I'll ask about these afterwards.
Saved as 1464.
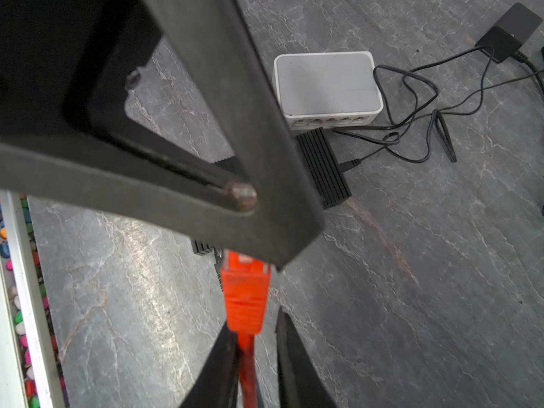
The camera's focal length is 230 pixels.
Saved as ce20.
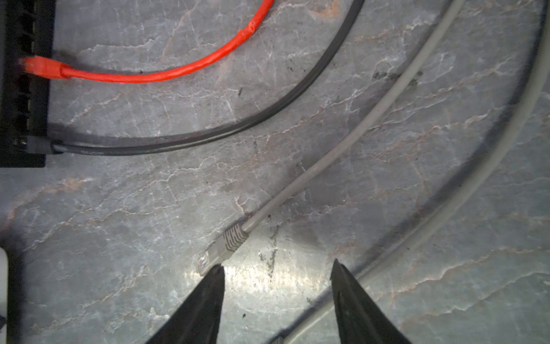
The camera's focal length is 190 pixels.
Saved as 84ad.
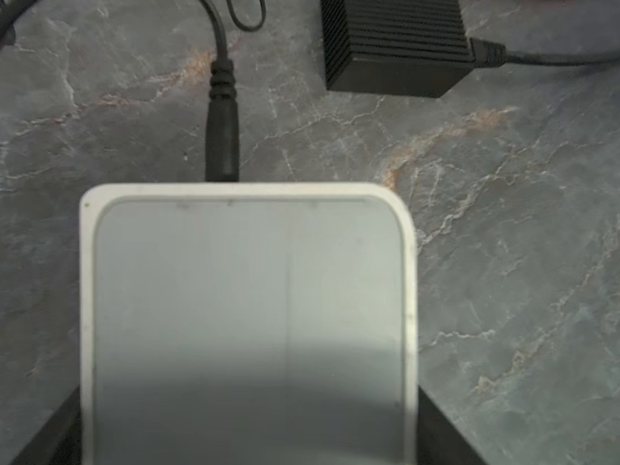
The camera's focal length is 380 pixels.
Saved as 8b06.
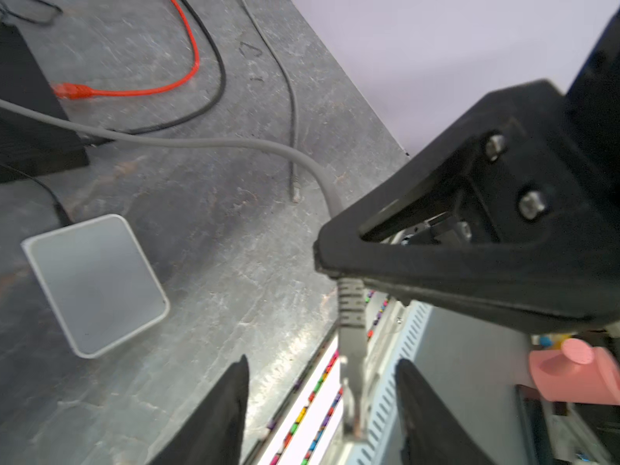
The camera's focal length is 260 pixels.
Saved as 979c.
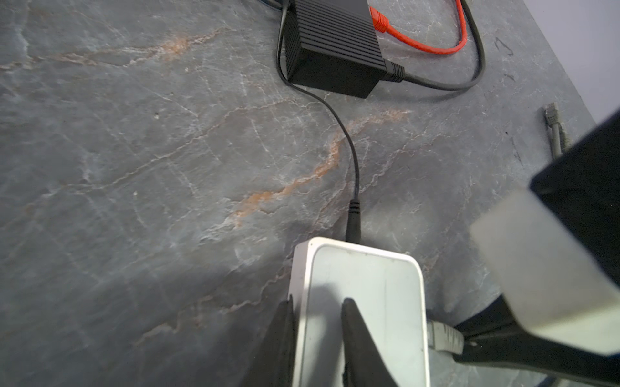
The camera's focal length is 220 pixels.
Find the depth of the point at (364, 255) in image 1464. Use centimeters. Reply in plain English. The depth of the point at (364, 255) in image 1464 is 21.9 centimeters.
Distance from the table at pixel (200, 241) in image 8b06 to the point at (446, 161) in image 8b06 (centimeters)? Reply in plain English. Going straight from the point at (446, 161) in image 8b06 to the table at pixel (200, 241) in image 8b06 covers 27.9 centimeters.
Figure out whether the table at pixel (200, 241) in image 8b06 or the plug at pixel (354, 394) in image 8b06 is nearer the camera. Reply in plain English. Of the plug at pixel (354, 394) in image 8b06 and the table at pixel (200, 241) in image 8b06, nearest the camera position is the plug.
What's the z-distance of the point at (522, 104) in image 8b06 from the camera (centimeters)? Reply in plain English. Seen from the camera, the point at (522, 104) in image 8b06 lies at a depth of 8.3 centimeters.
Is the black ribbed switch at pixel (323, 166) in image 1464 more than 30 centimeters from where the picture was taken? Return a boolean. false
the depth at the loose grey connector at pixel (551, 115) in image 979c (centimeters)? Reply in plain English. The distance from the camera to the loose grey connector at pixel (551, 115) in image 979c is 31.4 centimeters.
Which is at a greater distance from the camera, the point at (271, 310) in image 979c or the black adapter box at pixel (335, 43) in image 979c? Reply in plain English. Depth comparison of the point at (271, 310) in image 979c and the black adapter box at pixel (335, 43) in image 979c: the farther is the black adapter box at pixel (335, 43) in image 979c.
